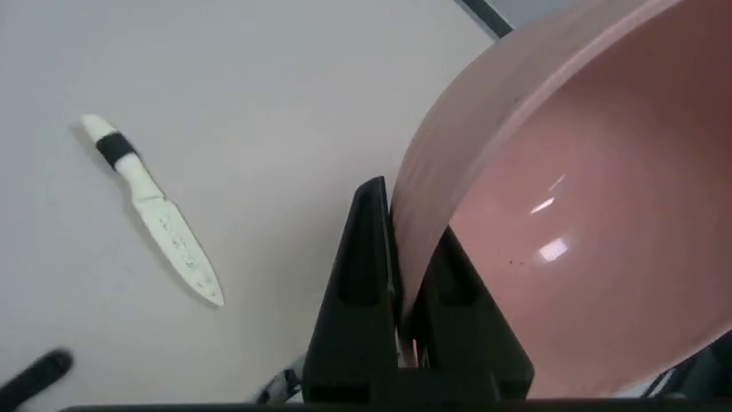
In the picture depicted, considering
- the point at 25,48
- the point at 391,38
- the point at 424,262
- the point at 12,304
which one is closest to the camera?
the point at 424,262

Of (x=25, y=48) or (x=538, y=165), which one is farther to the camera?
(x=25, y=48)

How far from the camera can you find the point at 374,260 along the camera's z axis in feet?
0.272

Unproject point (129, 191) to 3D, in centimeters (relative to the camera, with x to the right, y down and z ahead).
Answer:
(-20.2, -1.5, 31.6)

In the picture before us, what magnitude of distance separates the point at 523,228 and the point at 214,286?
24.3 cm

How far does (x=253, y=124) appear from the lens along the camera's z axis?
39.9 centimetres

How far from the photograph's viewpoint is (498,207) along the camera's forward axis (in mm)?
149

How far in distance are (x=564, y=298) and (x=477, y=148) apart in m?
0.117

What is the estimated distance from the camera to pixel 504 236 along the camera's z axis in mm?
152

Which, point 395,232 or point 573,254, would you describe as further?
point 573,254

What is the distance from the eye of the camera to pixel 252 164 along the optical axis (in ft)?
1.224

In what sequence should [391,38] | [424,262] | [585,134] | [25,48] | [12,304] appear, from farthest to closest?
[391,38] > [25,48] > [12,304] > [585,134] > [424,262]

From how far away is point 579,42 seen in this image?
0.063m

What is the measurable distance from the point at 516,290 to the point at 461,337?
0.099m

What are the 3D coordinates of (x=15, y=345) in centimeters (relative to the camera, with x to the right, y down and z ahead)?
(-23.0, 8.9, 24.2)

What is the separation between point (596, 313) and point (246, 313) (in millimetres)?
247

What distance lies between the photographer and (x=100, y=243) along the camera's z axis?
0.947 ft

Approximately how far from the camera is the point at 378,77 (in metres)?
0.514

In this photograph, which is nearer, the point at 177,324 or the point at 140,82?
the point at 177,324

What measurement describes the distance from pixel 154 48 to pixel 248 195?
20.6 centimetres

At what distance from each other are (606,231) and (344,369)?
13.8 centimetres

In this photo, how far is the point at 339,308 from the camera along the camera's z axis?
0.071m

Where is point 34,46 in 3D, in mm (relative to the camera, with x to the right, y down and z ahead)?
(-318, -155, 354)
